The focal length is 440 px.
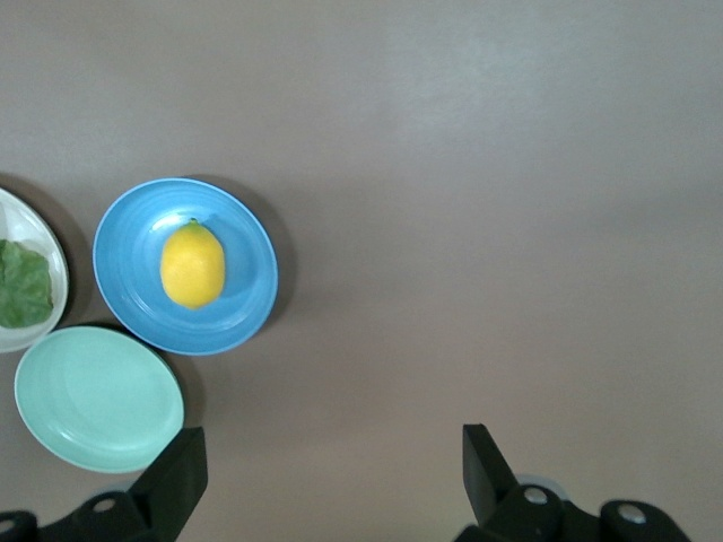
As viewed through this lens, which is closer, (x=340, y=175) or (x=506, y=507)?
(x=506, y=507)

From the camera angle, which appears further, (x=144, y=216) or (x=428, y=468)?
(x=428, y=468)

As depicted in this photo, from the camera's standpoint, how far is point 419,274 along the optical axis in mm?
489

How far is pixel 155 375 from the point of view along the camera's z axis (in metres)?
0.519

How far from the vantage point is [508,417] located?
541mm

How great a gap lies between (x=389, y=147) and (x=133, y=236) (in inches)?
11.39

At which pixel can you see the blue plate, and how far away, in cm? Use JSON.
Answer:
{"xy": [128, 267], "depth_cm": 47.6}

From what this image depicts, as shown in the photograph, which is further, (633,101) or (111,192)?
(111,192)

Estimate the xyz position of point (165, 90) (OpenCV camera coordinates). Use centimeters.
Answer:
(-20.0, -18.4, 43.7)

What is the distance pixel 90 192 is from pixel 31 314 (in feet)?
0.526

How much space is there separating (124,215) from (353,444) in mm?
381

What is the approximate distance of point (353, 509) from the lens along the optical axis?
23.17 inches

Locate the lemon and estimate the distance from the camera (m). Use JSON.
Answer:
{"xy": [192, 264], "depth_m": 0.426}

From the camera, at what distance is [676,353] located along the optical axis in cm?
51.1

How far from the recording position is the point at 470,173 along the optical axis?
455 millimetres

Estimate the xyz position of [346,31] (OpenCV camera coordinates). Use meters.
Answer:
(-0.017, -0.233, 0.418)

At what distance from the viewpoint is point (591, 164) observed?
449 mm

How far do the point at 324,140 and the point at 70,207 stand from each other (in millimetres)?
289

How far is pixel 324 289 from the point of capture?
0.497m
